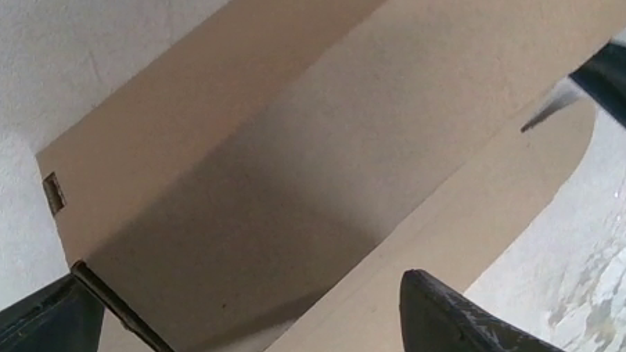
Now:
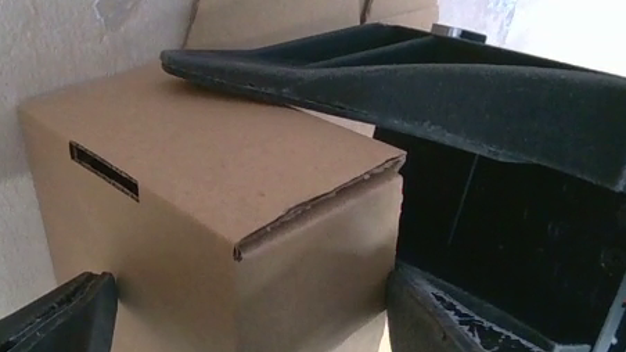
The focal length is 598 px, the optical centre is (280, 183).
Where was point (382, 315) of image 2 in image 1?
moved
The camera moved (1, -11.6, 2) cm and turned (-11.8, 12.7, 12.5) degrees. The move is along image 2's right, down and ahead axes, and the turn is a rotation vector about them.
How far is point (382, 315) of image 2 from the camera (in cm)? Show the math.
Match in image 1: it moved, so can't triangulate
Depth ≈ 15.0 cm
